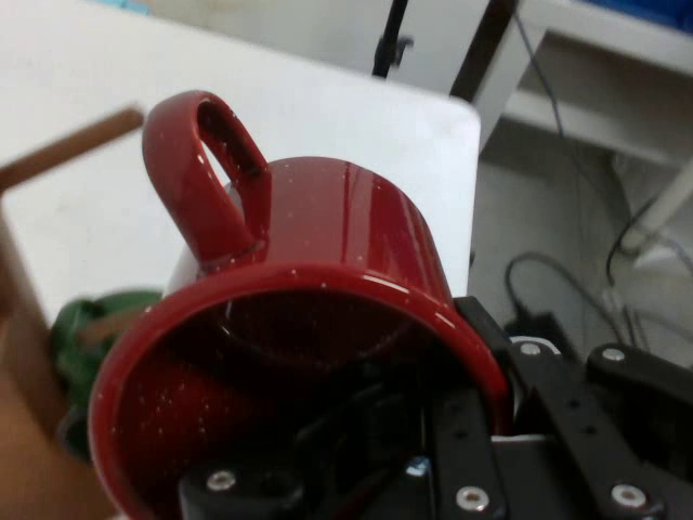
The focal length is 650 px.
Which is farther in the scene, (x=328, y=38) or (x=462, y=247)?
(x=328, y=38)

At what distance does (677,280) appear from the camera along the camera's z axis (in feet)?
4.50

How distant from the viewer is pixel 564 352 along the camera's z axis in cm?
119.7

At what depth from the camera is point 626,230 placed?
1357 mm

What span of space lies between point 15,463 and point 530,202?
3.916ft

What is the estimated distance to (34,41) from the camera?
2.105 feet

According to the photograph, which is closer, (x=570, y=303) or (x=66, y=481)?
(x=66, y=481)

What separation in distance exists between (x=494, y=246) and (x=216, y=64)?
807 millimetres

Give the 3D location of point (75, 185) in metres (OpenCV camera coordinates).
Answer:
(-0.232, -0.063, 0.562)

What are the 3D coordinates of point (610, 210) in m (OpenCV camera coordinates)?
(0.578, -0.107, 1.450)

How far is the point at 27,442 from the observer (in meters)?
0.43

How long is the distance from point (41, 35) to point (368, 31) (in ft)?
1.92

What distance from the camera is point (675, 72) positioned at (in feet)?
4.44

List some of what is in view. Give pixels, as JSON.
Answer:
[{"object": "red mug", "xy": [314, 324]}]

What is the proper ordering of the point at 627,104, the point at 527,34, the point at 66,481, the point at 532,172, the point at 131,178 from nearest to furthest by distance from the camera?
the point at 66,481 < the point at 131,178 < the point at 527,34 < the point at 627,104 < the point at 532,172

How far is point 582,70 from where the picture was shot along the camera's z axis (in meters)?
1.31

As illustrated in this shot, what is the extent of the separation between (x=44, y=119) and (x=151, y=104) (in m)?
0.09

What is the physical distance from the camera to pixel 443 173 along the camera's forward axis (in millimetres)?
651
